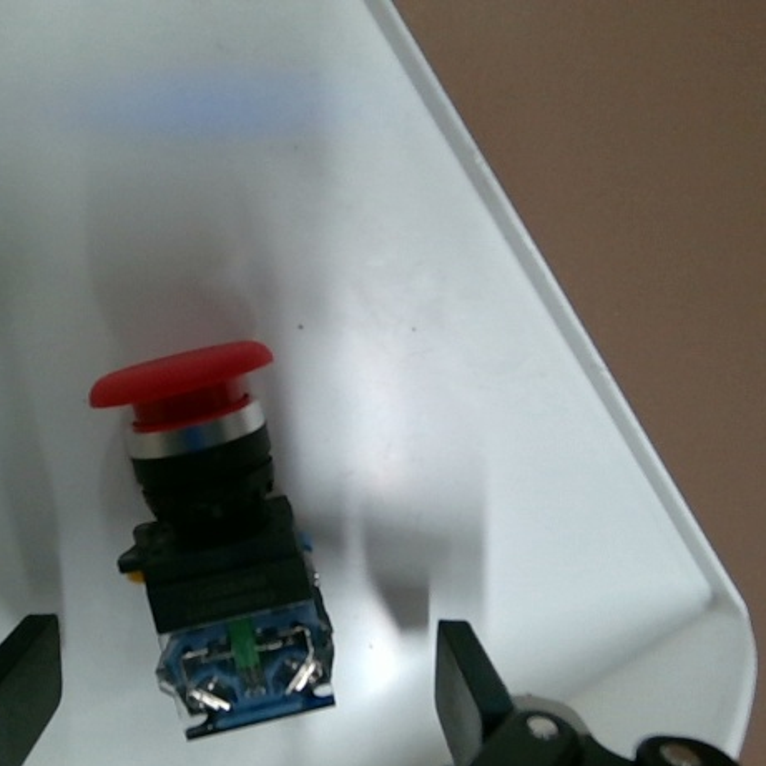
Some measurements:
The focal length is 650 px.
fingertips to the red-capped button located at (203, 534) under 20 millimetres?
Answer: No.
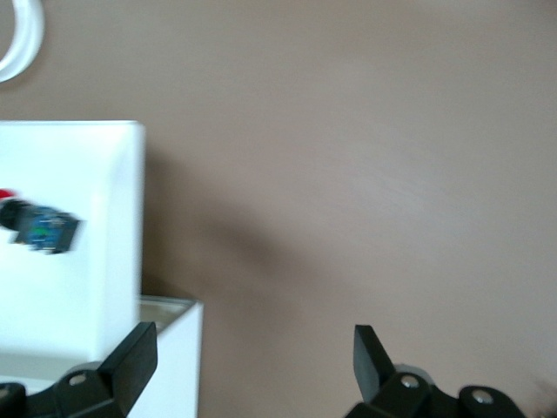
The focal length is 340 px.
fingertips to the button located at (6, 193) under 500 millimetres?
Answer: Yes.
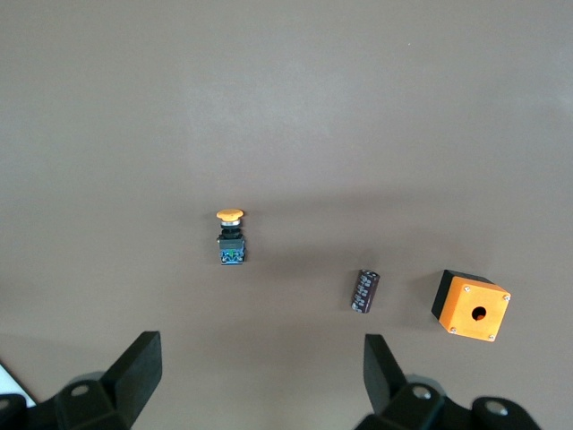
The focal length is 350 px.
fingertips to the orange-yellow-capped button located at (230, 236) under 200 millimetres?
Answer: No.
